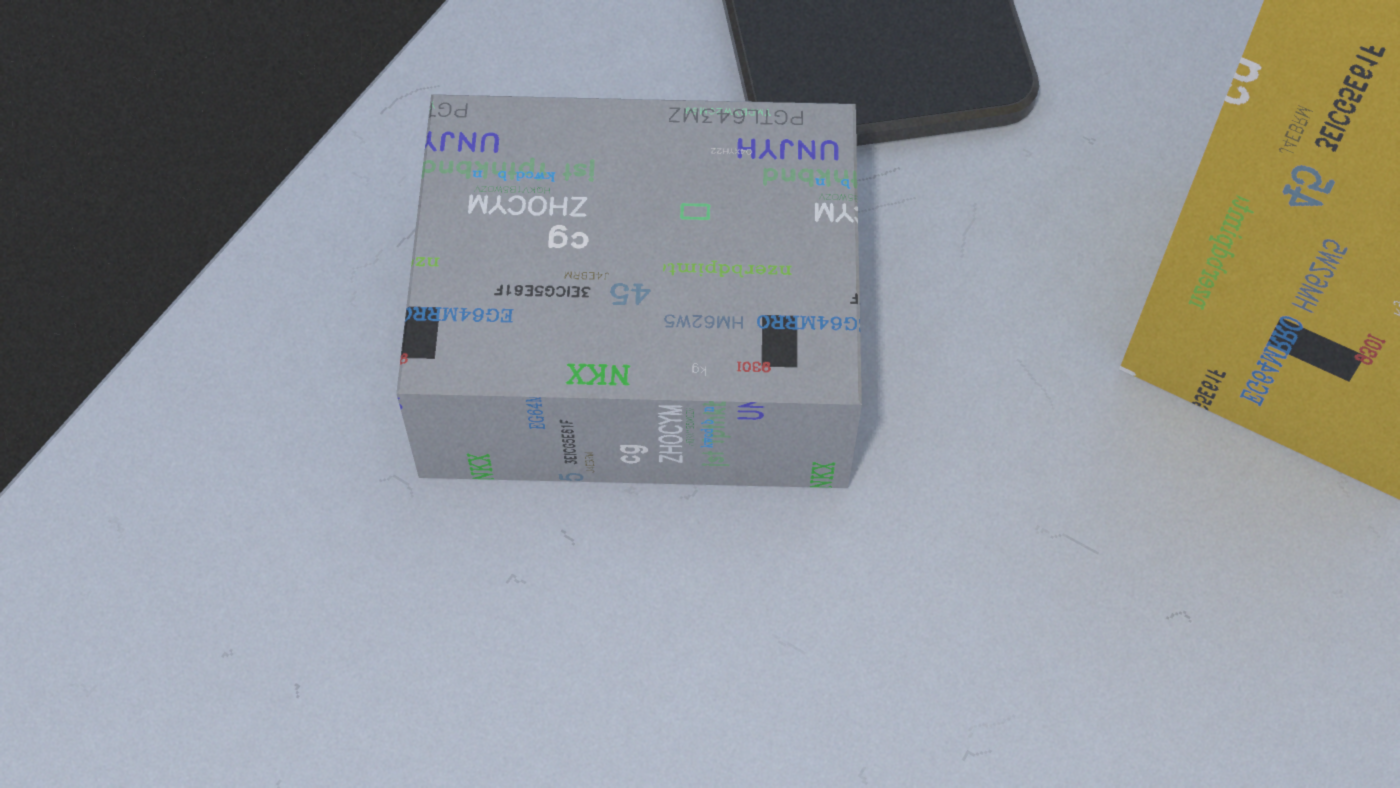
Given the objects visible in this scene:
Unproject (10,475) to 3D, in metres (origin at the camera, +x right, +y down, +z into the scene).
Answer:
(-0.403, 0.048, 1.120)

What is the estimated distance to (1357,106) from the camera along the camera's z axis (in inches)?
14.30

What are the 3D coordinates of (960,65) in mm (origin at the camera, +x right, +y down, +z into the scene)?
(69, -87, 510)

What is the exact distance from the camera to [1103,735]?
0.43 metres

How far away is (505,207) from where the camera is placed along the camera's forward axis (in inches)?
17.51

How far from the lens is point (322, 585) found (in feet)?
1.46

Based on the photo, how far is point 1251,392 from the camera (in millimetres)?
452

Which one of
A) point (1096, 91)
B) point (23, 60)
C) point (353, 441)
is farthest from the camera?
point (23, 60)

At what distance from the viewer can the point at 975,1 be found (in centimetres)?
52.1

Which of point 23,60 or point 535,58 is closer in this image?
point 535,58

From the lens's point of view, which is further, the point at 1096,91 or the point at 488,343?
the point at 1096,91

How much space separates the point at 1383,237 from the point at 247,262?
0.27 meters

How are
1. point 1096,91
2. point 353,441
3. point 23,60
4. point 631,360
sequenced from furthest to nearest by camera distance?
point 23,60
point 1096,91
point 353,441
point 631,360

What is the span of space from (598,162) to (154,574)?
0.14 m

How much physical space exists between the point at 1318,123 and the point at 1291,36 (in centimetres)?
2.2

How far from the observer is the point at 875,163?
50.4cm

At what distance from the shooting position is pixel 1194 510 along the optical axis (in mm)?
455

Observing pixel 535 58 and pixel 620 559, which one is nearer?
pixel 620 559

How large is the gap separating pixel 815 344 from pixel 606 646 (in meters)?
0.08

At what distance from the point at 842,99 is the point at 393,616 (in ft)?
0.59

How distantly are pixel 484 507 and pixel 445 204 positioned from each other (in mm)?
72

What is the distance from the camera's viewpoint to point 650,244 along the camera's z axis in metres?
0.44

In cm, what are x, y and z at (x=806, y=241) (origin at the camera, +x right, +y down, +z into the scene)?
(2.4, -3.5, 44.1)
